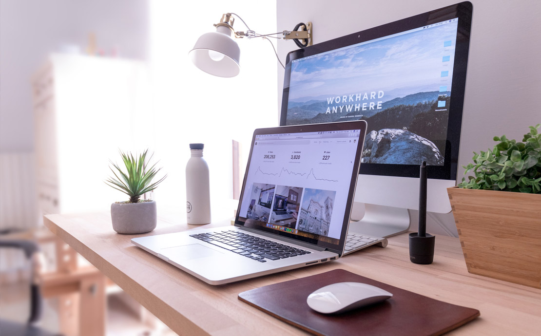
the black pen width estimate	1.1 centimeters.
length of the white mouse	10.2 centimeters.
nearer item, the white mouse vs the white water bottle	The white mouse.
the laptop keyboard @ (249, 245) observed depth	80.9 centimeters.
the white water bottle long side	18.6 centimeters.
the black pen @ (422, 200) to the white mouse @ (345, 296) dist	27.8 centimeters.
